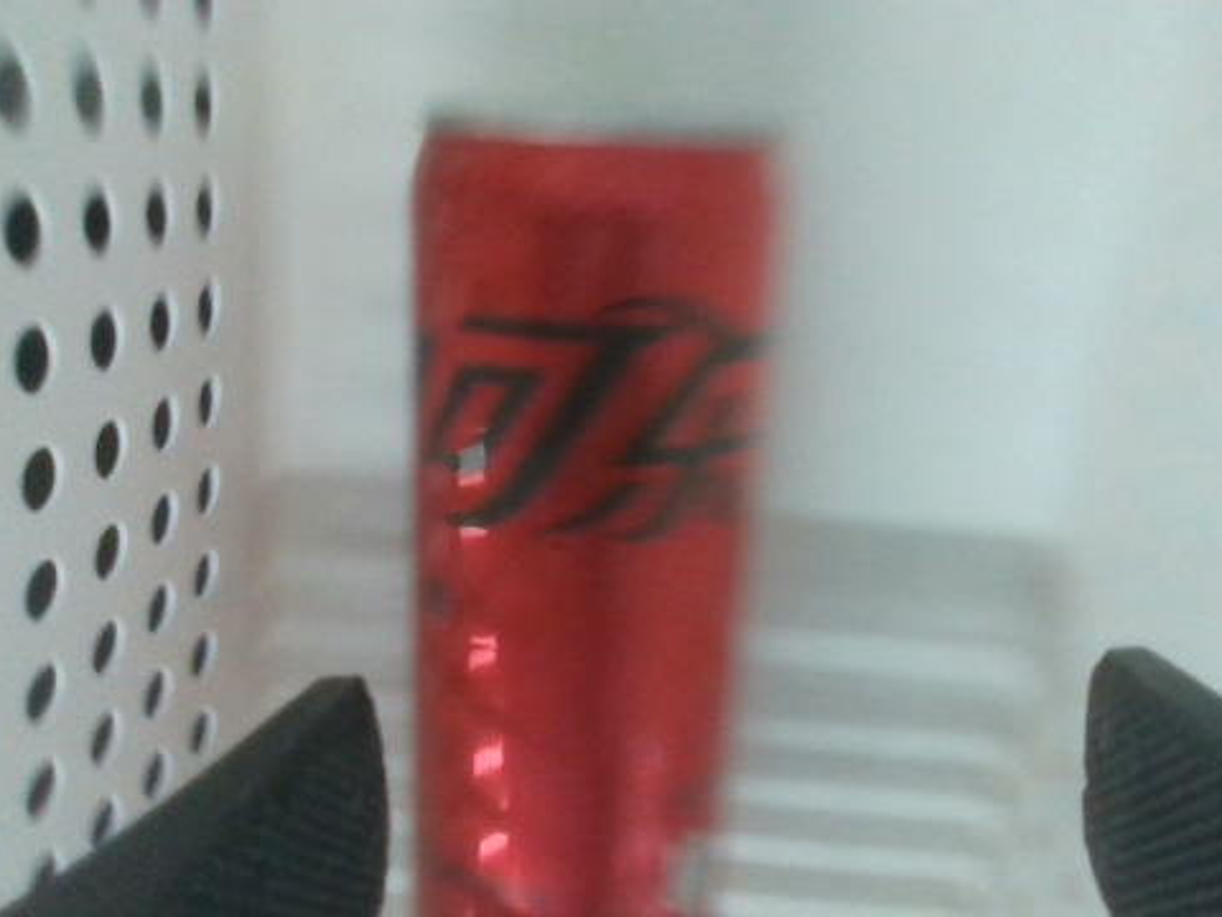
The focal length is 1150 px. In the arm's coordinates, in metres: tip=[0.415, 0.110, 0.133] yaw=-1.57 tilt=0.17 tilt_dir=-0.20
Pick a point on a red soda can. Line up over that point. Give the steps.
Red soda can: at (594, 510)
Where the gripper would land: (710, 506)
Gap right in the image ≈ -0.019 m
Gap up in the image ≈ 0.011 m
Image right, in the arm's axes = (cos(yaw), sin(yaw)) = (cos(-1.57), sin(-1.57)) = (0.001, -1.000)
Image up, in the arm's axes = (-sin(yaw), cos(yaw)) = (1.000, 0.001)
Move = gap right × image right + gap up × image up = -0.019 × (0.001, -1.000) + 0.011 × (1.000, 0.001) = (0.011, 0.019) m
Goal = tip + move = (0.415, 0.110) + (0.011, 0.019) = (0.426, 0.129) m
Length of the move = √(0.011² + 0.019²) = 0.022 m
Already lined up (within 0.02 m)? 0.022 ≥ 0.02, so no
